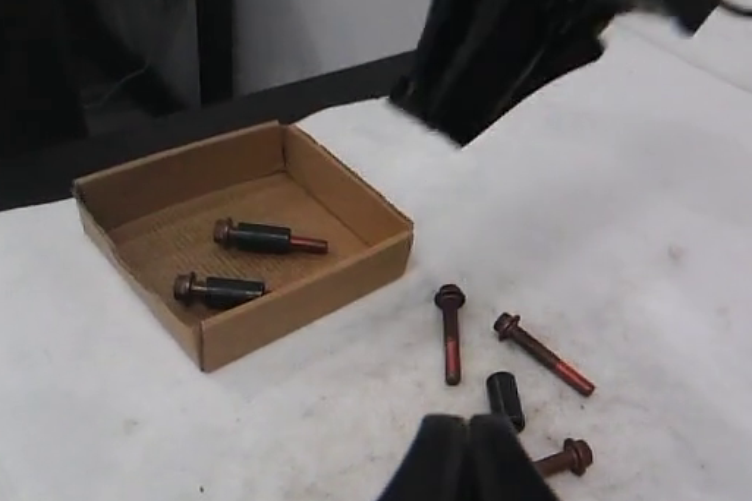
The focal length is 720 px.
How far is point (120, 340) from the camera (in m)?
0.420
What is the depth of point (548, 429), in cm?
42.1
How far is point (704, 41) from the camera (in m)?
0.812
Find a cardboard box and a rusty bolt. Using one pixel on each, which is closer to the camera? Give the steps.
Cardboard box: pixel (148, 210), depth ≈ 50.1 cm
Rusty bolt: pixel (575, 459), depth ≈ 39.5 cm
Depths: 39.5 < 50.1
Closer: rusty bolt
